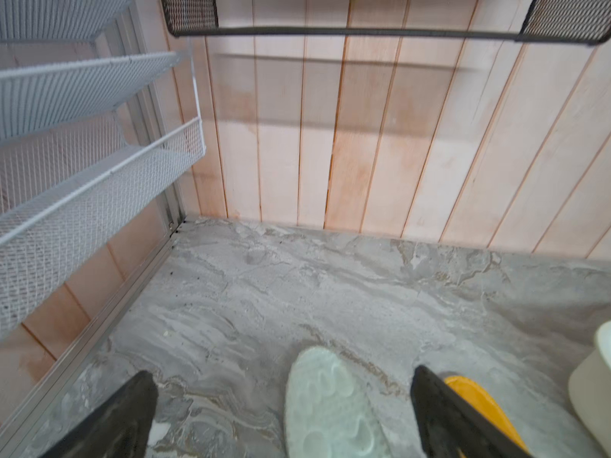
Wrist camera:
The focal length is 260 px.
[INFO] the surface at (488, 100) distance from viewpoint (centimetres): 35
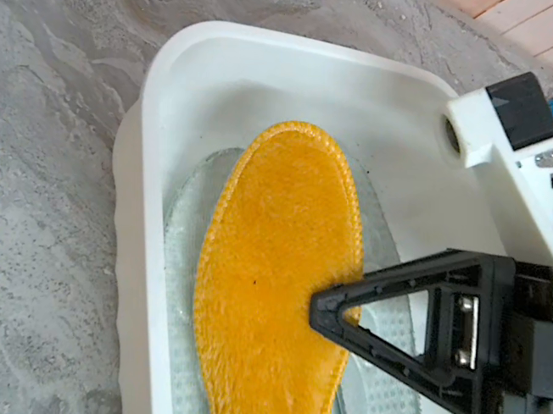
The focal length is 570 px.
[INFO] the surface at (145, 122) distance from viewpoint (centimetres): 22
